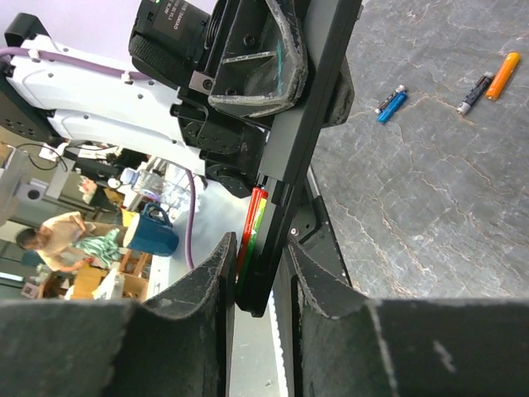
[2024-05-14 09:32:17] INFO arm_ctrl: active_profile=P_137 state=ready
lateral offset of the blue battery at [393, 106] from the gripper fingers?
16.1 cm to the right.
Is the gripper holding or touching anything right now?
Yes, it has slim red and green items held between its black fingers.
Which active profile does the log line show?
P_137
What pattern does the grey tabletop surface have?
Thin, crack-like veins, like stone
Tell me the distance from the camera to the blue battery at [393, 106].
38.6 cm.
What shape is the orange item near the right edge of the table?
It's a small cylinder.
